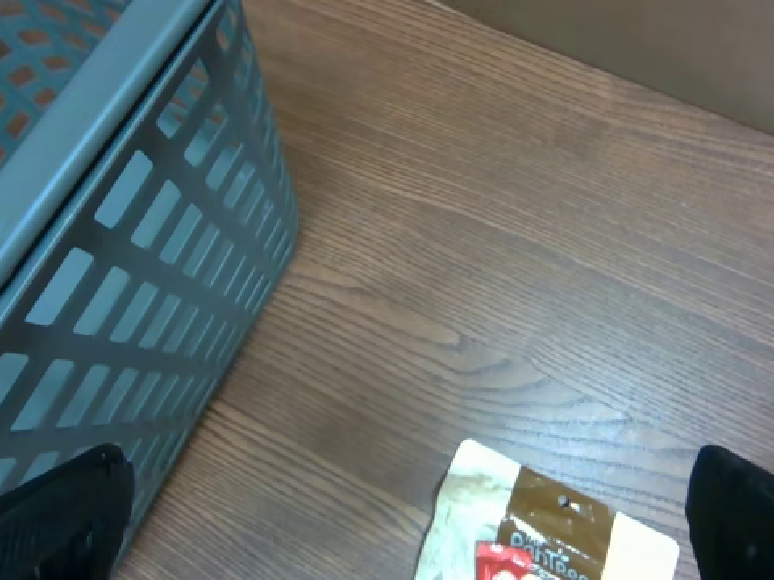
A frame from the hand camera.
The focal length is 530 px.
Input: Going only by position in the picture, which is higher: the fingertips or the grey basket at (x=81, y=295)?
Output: The grey basket at (x=81, y=295).
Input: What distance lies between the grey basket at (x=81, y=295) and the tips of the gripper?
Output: 0.125 meters.
